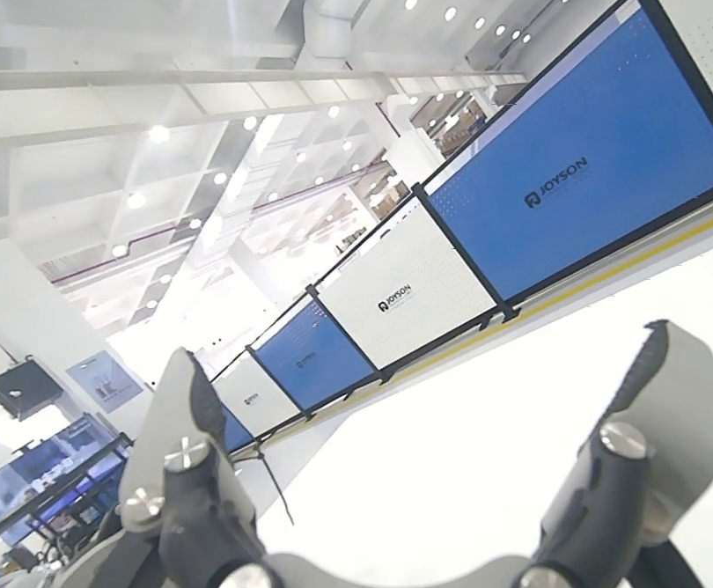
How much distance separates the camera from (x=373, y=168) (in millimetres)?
7732

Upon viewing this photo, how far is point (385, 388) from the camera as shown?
314.7 centimetres

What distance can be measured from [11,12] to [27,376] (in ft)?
12.283

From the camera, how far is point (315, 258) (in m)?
7.701

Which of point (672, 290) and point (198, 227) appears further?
point (198, 227)

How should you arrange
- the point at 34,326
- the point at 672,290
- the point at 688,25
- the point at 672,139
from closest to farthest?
the point at 672,290
the point at 688,25
the point at 672,139
the point at 34,326

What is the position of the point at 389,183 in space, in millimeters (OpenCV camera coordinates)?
(753, -2070, 7673)

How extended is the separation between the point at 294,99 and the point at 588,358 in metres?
7.532

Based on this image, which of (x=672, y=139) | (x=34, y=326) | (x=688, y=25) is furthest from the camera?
(x=34, y=326)

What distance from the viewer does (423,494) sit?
1.292 feet

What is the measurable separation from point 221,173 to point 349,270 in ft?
17.153

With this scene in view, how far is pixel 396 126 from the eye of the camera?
7.635 m

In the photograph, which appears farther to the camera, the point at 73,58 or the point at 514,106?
the point at 73,58

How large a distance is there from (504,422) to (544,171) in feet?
6.799

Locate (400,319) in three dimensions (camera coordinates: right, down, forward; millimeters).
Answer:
(394, 200, 3051)

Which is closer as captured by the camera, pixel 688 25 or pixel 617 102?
pixel 688 25

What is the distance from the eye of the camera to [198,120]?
6.025m

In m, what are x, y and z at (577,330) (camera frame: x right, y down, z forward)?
(0.274, 0.043, 0.447)

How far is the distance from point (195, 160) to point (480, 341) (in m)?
5.956

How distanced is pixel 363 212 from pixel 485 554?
25.030ft

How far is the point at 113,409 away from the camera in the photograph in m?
4.844

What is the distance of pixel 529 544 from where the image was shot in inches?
9.73

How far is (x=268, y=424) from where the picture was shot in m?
4.465
